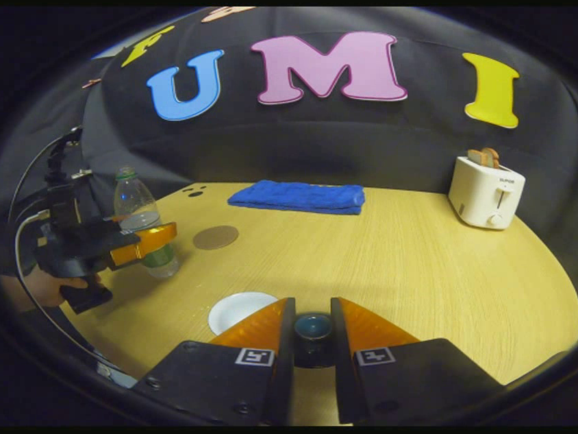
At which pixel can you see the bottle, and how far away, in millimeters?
(140, 220), 268 millimeters

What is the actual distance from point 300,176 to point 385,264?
1.398ft

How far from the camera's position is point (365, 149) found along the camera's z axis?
1.744ft

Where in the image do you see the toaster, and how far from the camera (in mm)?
(487, 190), 301 mm

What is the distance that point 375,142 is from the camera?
1.672 feet

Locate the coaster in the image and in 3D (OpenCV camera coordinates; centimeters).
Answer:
(215, 236), at (-16.0, 4.7, 45.1)

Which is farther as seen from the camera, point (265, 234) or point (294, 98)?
point (294, 98)

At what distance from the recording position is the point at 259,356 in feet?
0.224

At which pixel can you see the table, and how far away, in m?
(407, 257), 0.312 m

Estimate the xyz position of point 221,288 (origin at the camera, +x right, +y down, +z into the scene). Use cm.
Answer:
(-10.6, 12.3, 30.7)

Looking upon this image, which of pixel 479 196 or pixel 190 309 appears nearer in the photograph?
pixel 190 309

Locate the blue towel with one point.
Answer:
[296, 196]

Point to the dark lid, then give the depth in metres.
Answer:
(313,337), 0.102 metres

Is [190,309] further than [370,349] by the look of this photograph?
Yes

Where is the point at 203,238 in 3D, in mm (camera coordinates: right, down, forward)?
(-188, 51, 453)

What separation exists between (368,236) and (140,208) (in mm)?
390

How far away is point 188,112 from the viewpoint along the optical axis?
0.594 meters

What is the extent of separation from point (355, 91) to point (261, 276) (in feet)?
1.677

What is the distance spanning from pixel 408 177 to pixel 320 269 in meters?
0.420

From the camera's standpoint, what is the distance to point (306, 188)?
59.4 cm

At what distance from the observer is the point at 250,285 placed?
0.308 metres

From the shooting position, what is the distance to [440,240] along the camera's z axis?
1.094 feet

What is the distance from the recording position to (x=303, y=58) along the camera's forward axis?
0.418 m
